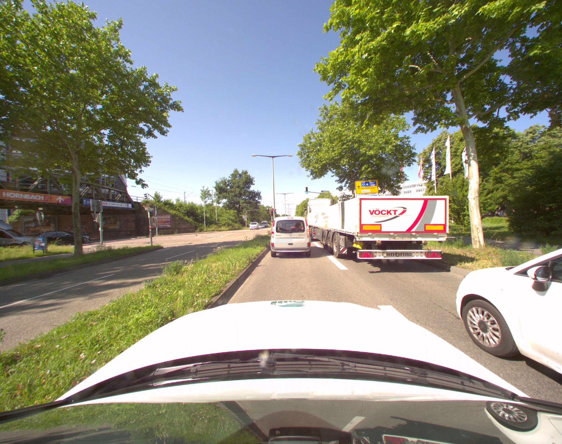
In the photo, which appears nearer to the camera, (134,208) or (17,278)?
(17,278)

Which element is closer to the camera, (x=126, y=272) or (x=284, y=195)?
(x=126, y=272)

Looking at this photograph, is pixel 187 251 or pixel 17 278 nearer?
pixel 17 278

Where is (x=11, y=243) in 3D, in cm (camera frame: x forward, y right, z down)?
(1984, -2582, 210)

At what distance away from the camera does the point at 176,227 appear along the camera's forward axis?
44.1 metres

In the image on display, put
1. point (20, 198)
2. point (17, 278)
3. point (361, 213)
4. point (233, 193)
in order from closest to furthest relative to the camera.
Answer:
1. point (361, 213)
2. point (17, 278)
3. point (20, 198)
4. point (233, 193)

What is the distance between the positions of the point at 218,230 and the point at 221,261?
44819 millimetres

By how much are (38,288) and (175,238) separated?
2506cm

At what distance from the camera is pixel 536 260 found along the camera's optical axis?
2.02 m

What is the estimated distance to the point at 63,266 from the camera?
8.82 meters

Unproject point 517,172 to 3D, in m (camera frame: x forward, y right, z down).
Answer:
(18.56, 20.52, -4.18)

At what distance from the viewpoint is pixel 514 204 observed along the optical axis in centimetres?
1248

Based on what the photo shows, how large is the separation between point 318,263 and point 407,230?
3.12m

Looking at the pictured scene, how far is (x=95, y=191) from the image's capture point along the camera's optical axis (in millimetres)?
33135

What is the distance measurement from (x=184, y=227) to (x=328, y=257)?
43.0m

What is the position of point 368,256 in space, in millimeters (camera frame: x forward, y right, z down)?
(6187, 2445, 1034)

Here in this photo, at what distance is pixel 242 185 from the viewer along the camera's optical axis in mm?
73072

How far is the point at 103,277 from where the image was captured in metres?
6.98

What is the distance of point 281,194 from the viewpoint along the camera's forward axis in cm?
6363

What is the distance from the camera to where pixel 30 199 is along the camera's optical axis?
79.8 feet

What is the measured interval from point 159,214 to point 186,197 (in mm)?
38030

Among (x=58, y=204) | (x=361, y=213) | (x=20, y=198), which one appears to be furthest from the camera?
(x=58, y=204)

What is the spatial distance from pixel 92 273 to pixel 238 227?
175ft
